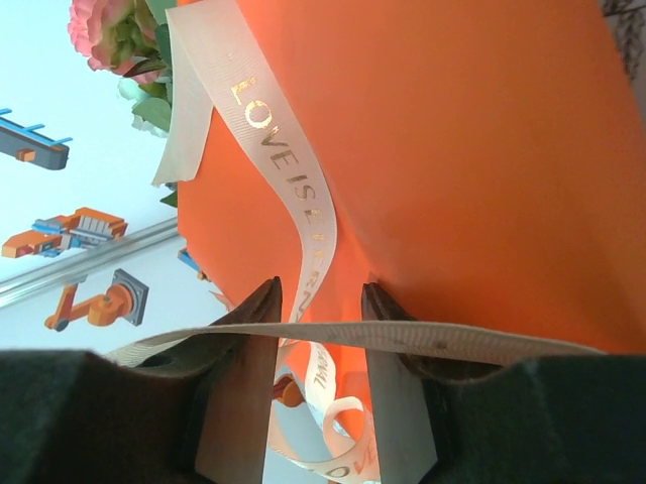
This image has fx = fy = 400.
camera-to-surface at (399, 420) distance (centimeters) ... 7.7
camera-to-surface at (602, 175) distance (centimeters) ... 7.8
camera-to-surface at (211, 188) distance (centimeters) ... 21.0
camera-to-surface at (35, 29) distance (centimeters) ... 41.4
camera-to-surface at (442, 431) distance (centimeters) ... 5.6
